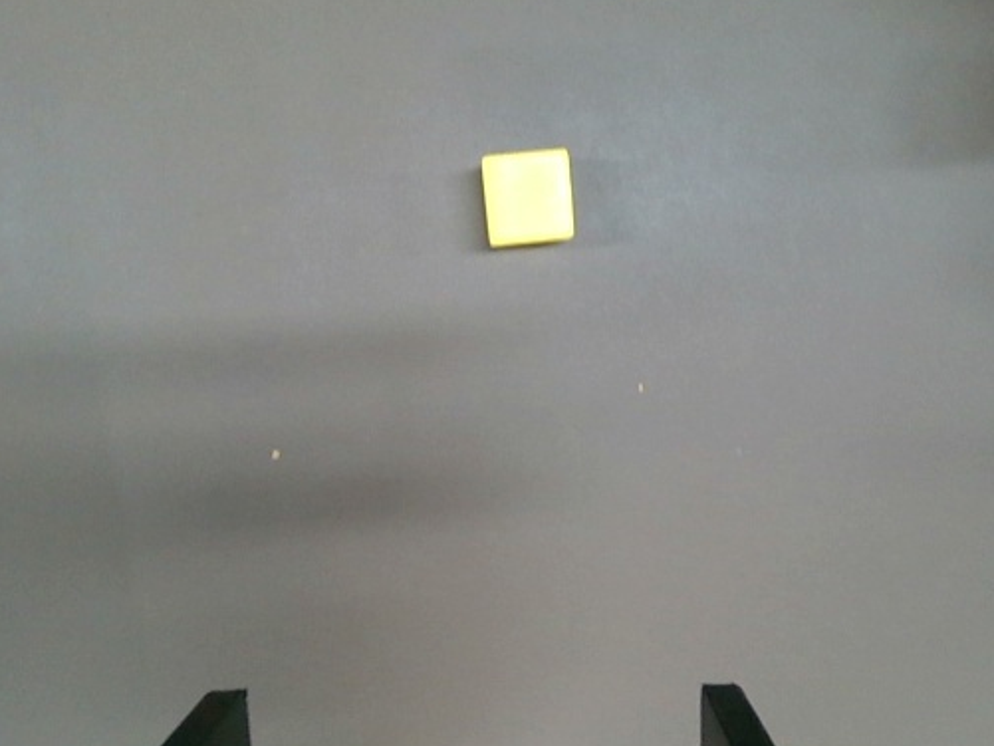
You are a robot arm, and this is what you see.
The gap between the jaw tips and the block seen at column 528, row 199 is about 0.349 meters.
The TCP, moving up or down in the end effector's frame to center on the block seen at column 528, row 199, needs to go 0.157 meters up.
